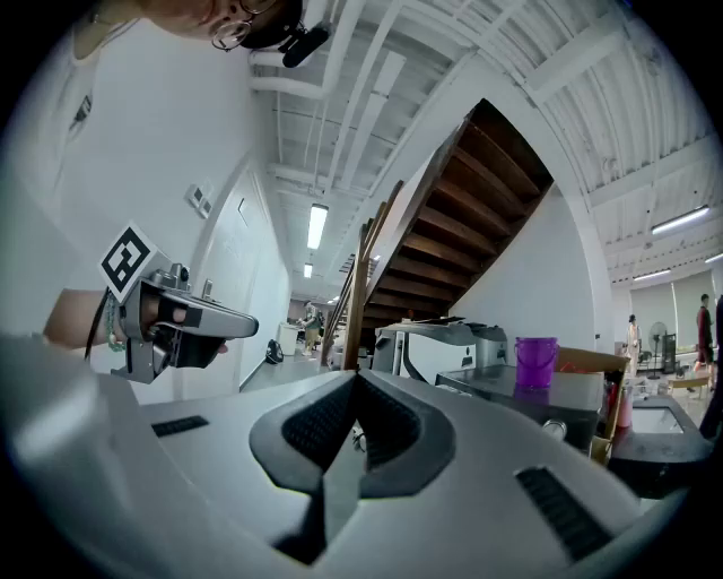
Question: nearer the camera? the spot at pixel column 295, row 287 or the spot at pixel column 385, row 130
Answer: The spot at pixel column 385, row 130 is the nearer one.

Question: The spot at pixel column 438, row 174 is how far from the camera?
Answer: It's 1.06 metres away.

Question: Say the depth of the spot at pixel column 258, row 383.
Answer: Maybe 1.95 metres.

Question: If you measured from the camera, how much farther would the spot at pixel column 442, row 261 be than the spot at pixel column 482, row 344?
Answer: Close to 0.56 metres.

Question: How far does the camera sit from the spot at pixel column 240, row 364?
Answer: 1.55 metres.

